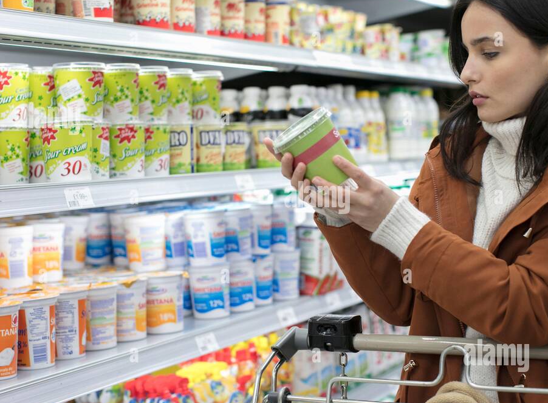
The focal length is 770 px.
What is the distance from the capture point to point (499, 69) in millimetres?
1355

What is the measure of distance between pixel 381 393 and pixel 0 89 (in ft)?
6.39

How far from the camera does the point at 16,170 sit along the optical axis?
178 centimetres

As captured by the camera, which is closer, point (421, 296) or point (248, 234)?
point (421, 296)

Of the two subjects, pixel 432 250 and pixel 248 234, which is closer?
pixel 432 250

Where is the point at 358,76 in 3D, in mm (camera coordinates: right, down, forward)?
(381, -563, 3500)

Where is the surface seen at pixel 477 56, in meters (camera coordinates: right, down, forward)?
(0.37, -0.26, 1.38)

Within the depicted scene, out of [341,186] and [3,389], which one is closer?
[341,186]

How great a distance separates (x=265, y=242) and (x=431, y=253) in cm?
131

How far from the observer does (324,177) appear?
1275 millimetres

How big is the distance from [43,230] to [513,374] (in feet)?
4.10

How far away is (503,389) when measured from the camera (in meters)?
1.14

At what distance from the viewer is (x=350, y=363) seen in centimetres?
292

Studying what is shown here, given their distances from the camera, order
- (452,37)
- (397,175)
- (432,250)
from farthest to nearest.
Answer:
(397,175)
(452,37)
(432,250)

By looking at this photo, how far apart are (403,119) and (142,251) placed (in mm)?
1456

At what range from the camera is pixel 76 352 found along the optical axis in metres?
1.85

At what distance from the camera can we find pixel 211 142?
227 centimetres

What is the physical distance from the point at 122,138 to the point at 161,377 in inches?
30.6

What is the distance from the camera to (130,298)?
203cm

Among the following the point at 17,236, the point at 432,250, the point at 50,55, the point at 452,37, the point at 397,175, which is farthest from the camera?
the point at 397,175

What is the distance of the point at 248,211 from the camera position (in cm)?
243

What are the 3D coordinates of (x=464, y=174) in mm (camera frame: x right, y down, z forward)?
(355, -51, 1424)

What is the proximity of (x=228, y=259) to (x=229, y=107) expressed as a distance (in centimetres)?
58
